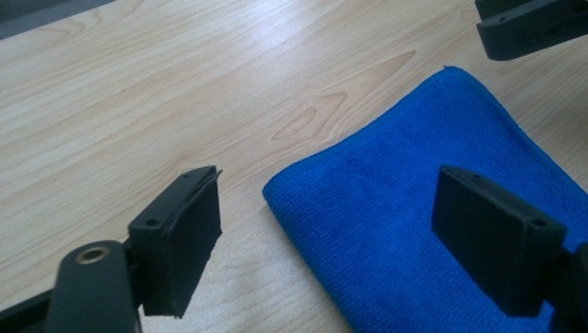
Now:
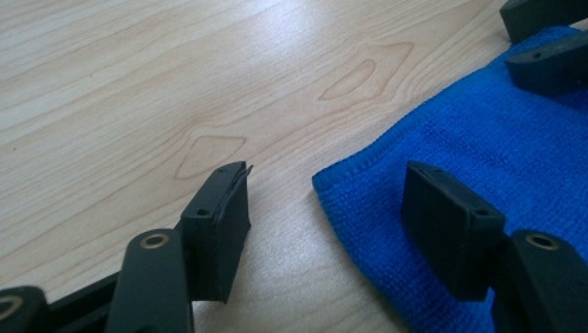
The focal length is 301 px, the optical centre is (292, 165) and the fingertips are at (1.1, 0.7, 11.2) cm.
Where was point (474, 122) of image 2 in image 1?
[379, 155]
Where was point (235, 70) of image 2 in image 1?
[212, 117]
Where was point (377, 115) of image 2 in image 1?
[313, 150]
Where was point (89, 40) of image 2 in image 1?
[104, 96]
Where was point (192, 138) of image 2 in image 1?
[179, 170]
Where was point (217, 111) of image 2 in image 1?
[197, 150]
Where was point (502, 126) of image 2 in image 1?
[397, 159]
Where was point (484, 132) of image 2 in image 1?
[385, 163]
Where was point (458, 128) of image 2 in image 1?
[368, 158]
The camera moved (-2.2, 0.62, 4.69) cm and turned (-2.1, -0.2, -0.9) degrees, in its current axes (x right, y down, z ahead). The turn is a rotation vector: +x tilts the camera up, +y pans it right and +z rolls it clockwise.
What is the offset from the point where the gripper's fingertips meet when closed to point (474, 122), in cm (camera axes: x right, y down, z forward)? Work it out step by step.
In image 1: (379, 155)
Lens distortion: small
With the camera's turn undone = (379, 155) rotated by (2.1, 0.2, 0.9) degrees = (381, 145)
Parallax in x = 381 - 474 = -93 px
Pixels from centre = 381 - 292 = 89 px
Depth = (focal length * move right - pixels from centre * move ahead) / parallax = (301 * (-2.2) - 89 * 4.69) / (-93) = (-662.2 - 417.41) / (-93) = -1079.61 / (-93) = 11.6 cm
Right of the camera = (x - centre x) * depth / focal length = (474 - 292) * 11.6 / 301 = 7.0 cm
Down from the camera = (y - centre y) * depth / focal length = (122 - 165) * 11.6 / 301 = -1.7 cm
From the fingertips = (right, down, depth) - fingertips = (7.0, -1.7, 11.6) - (1.1, 0.7, 11.2) = (5.9, -2.4, 0.4) cm
Between the fingers? no
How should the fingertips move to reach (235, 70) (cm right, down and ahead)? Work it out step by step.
In image 1: (212, 117)
Lens distortion: small
With the camera's turn undone = (212, 117) rotated by (2.1, 0.2, 0.9) degrees = (213, 104)
Parallax in y = 104 - 70 = 34 px
Pixels from centre = 104 - 165 = -61 px
Depth = (focal length * move down - pixels from centre * move ahead) / parallax = (301 * 0.62 - (-61) * 4.69) / 34 = (186.62 - (-286.09)) / 34 = 472.71 / 34 = 13.9 cm
Right of the camera = (x - centre x) * depth / focal length = (235 - 292) * 13.9 / 301 = -2.6 cm
Down from the camera = (y - centre y) * depth / focal length = (70 - 165) * 13.9 / 301 = -4.4 cm
From the fingertips = (right, down, depth) - fingertips = (-2.6, -4.4, 13.9) - (1.1, 0.7, 11.2) = (-3.7, -5.1, 2.7) cm
Between the fingers? no
